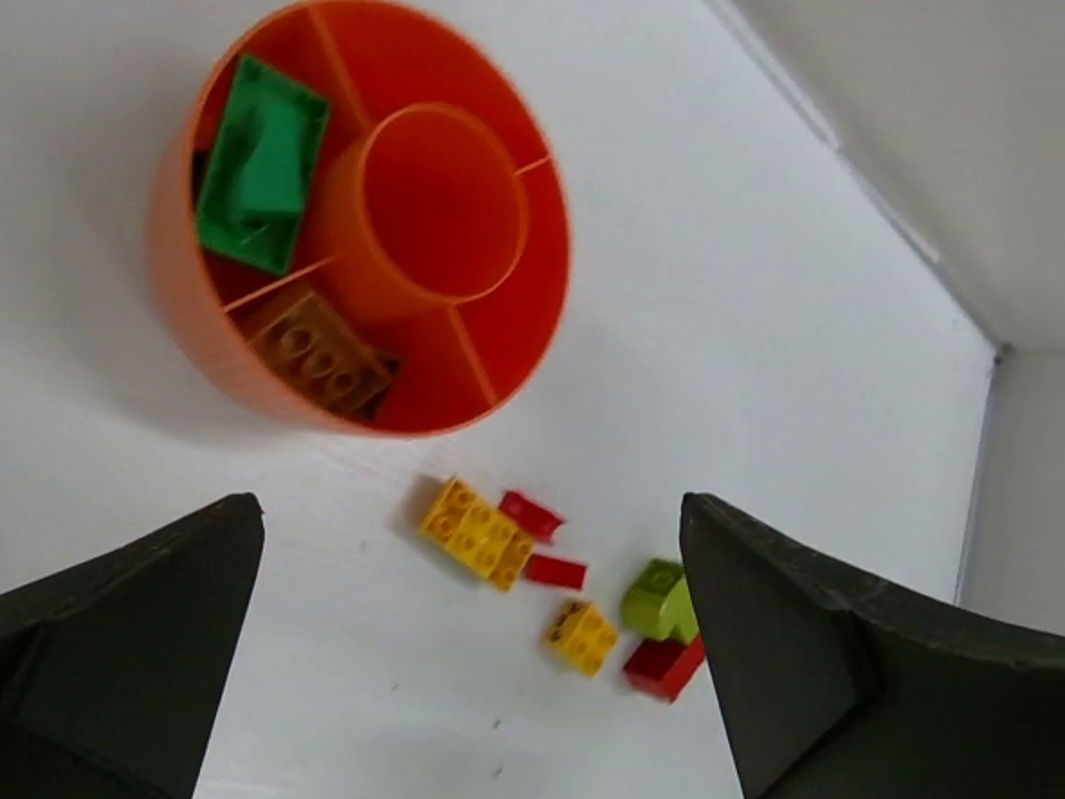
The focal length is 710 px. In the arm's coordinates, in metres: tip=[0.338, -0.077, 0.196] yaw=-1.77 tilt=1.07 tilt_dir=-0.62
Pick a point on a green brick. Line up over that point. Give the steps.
Green brick: pixel (262, 165)
Spot straight below the gripper: (224, 485)
Gap right in the image ≈ -0.018 m (as if seen from straight overhead; perspective puts the point's pixel right of the landing spot)
Gap up in the image ≈ 0.098 m
Image right, in the arm's axes = (cos(yaw), sin(yaw)) = (cos(-1.77), sin(-1.77)) = (-0.198, -0.980)
Image up, in the arm's axes = (-sin(yaw), cos(yaw)) = (0.980, -0.198)
Move = gap right × image right + gap up × image up = -0.018 × (-0.198, -0.980) + 0.098 × (0.980, -0.198) = (0.100, -0.002) m
Target = tip + move = (0.338, -0.077) + (0.100, -0.002) = (0.438, -0.079) m
Length of the move = √(0.100² + (-0.002)²) = 0.100 m
Lined up already (within 0.02 m)? 0.100 ≥ 0.02, so no
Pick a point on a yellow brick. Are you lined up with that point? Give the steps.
Yellow brick: pixel (579, 637)
Spot straight below the gripper: (224, 485)
Gap right in the image ≈ 0.190 m
Gap up in the image ≈ -0.090 m
Image right, in the arm's axes = (cos(yaw), sin(yaw)) = (cos(-1.77), sin(-1.77)) = (-0.198, -0.980)
Image up, in the arm's axes = (-sin(yaw), cos(yaw)) = (0.980, -0.198)
Move = gap right × image right + gap up × image up = 0.190 × (-0.198, -0.980) + (-0.090) × (0.980, -0.198) = (-0.126, -0.168) m
Target = tip + move = (0.338, -0.077) + (-0.126, -0.168) = (0.212, -0.245) m
Length of the move = √((-0.126)² + (-0.168)²) = 0.210 m
Lined up (within 0.02 m)? 0.210 ≥ 0.02, so no
